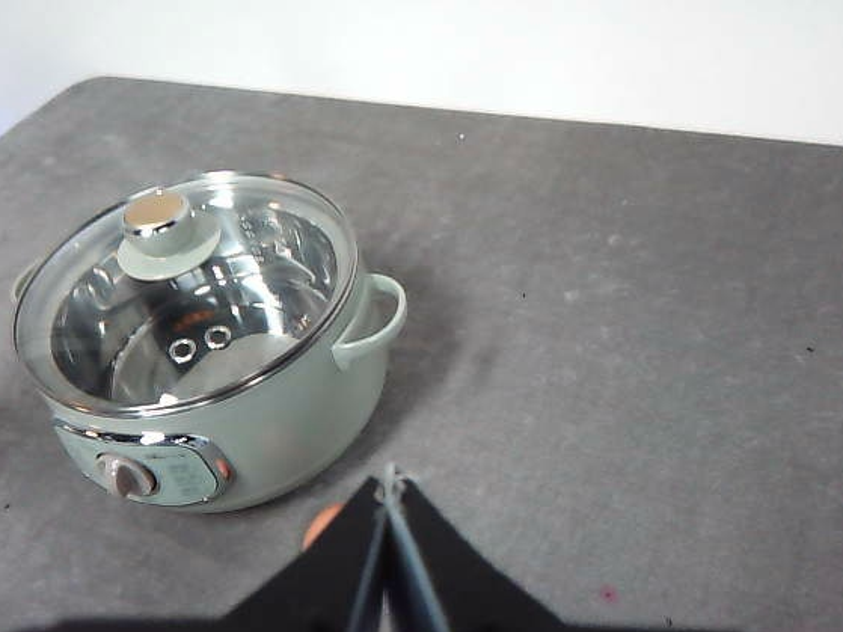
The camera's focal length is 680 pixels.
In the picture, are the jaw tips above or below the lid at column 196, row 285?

below

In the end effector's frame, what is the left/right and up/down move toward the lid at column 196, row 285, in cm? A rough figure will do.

left by 15 / down by 7

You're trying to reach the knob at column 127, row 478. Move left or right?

left

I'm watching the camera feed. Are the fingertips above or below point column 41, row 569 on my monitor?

above

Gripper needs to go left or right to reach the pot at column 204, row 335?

left

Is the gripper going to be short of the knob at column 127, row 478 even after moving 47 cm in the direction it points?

no

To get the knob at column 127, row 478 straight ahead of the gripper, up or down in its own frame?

down

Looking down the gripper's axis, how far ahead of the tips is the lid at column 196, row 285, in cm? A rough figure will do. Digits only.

40

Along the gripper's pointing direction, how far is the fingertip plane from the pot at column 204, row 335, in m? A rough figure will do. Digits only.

0.41

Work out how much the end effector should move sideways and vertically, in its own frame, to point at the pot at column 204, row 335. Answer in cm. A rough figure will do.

left by 15 / down by 11

